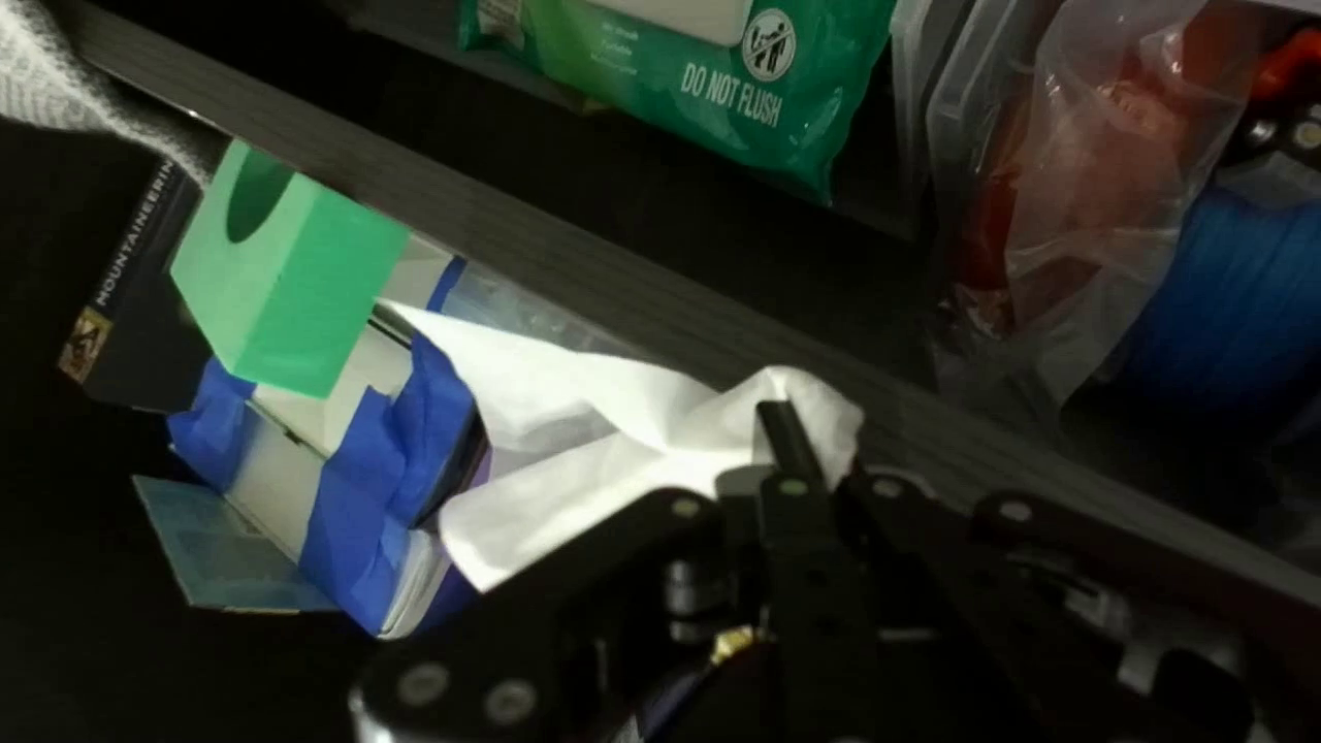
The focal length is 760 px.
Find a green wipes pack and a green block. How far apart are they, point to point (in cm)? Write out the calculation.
Green wipes pack: at (740, 73), depth ≈ 35.1 cm
Green block: at (286, 256), depth ≈ 27.1 cm
Offset across the image ≈ 19.6 cm
Depth offset = 35.1 - 27.1 = 8.0 cm
Straight-line distance = sqrt(offset across the image^2 + depth offset^2) = sqrt(19.6^2 + 8.0^2) = 21.2 cm
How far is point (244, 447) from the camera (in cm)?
42.2
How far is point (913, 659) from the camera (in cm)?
9.0
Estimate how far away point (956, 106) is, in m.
0.310
